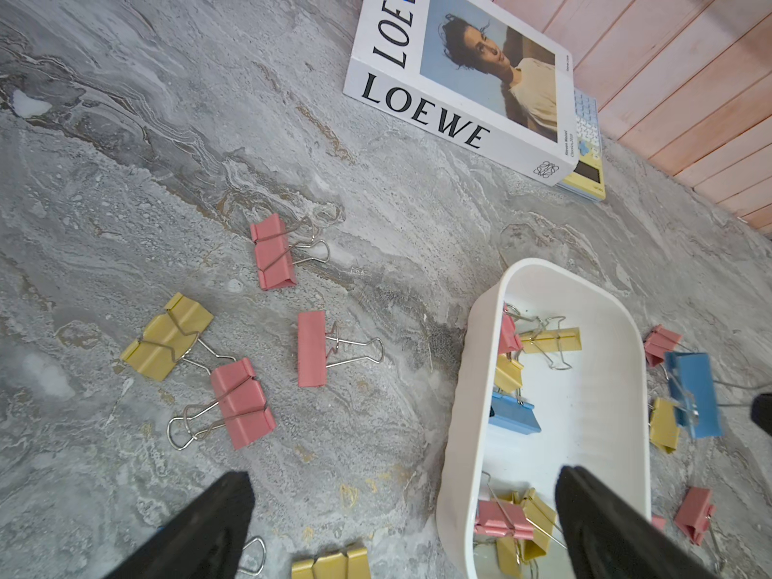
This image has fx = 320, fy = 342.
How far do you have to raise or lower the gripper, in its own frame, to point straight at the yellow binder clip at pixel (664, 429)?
19.2 cm down.

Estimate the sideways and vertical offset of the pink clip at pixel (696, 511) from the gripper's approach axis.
30.7 cm to the right; 25.3 cm down.

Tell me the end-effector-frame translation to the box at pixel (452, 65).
5.0 cm to the right; 13.6 cm up; 33.5 cm forward.

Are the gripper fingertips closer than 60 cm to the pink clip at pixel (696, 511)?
Yes.

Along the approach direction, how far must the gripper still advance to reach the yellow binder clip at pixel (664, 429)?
~19.1 cm.

